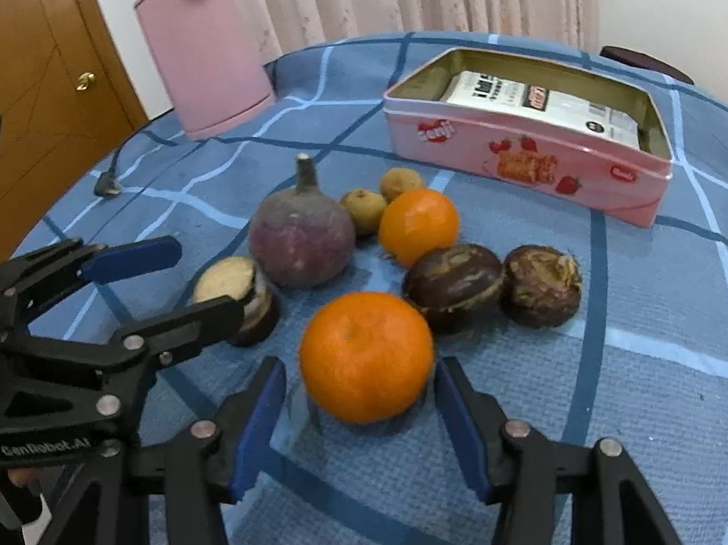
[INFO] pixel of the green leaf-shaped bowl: no green leaf-shaped bowl in this image
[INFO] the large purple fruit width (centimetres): 5
